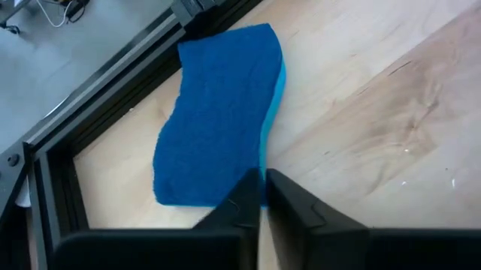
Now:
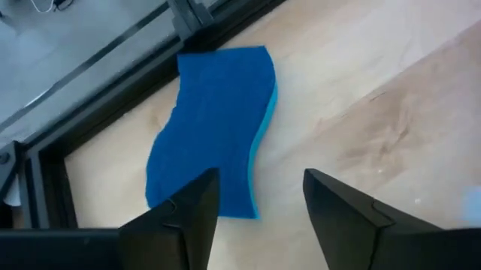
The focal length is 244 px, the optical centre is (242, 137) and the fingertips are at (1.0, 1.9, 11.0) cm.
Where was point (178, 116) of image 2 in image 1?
[183, 105]
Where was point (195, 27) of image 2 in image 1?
[196, 11]
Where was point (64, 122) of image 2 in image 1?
[69, 121]
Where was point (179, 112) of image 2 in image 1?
[183, 101]
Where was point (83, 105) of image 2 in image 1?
[88, 103]
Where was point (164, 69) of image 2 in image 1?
[166, 59]
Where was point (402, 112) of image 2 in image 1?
[428, 84]
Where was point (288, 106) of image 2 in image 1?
[298, 87]
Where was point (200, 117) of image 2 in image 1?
[205, 105]
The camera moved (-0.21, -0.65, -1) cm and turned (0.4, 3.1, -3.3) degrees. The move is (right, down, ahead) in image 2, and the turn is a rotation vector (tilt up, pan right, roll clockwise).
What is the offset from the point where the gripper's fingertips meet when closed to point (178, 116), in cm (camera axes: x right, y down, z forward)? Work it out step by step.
Match in image 1: (183, 105)
Lens distortion: small
With the camera's turn undone = (183, 105) rotated by (-0.4, -3.1, 3.3) degrees = (171, 103)
Shift in y = 103 − 116 = -13 px
Pixels from centre = 103 − 137 = -34 px
Depth = (focal length × move down − pixels from centre × move ahead) ÷ shift = (244 × (-0.65) − (-34) × (-1)) ÷ (-13) = (-158.6 − 34) ÷ (-13) = -192.6 ÷ (-13) = 14.8 cm
Right of the camera = (x − centre x) × depth ÷ focal length = (178 − 242) × 14.8 ÷ 244 = -3.9 cm
Down from the camera = (y − centre y) × depth ÷ focal length = (116 − 137) × 14.8 ÷ 244 = -1.3 cm
Offset = (right, down, depth) − fingertips = (-3.9, -1.3, 14.8) − (1.0, 1.9, 11.0) = (-4.9, -3.2, 3.8) cm
Between the fingers? no
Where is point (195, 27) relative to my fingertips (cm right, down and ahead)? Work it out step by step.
Match in image 1: (196, 11)
Lens distortion: small
With the camera's turn undone = (196, 11) rotated by (-0.4, -3.1, 3.3) degrees = (190, 9)
Shift in y = 9 − 27 = -18 px
Pixels from centre = 9 − 137 = -128 px
Depth = (focal length × move down − pixels from centre × move ahead) ÷ shift = (244 × (-0.65) − (-128) × (-1)) ÷ (-18) = (-158.6 − 128) ÷ (-18) = -286.6 ÷ (-18) = 15.9 cm
Right of the camera = (x − centre x) × depth ÷ focal length = (195 − 242) × 15.9 ÷ 244 = -3.1 cm
Down from the camera = (y − centre y) × depth ÷ focal length = (27 − 137) × 15.9 ÷ 244 = -7.2 cm
Offset = (right, down, depth) − fingertips = (-3.1, -7.2, 15.9) − (1.0, 1.9, 11.0) = (-4.1, -9.1, 4.9) cm
Between the fingers? no
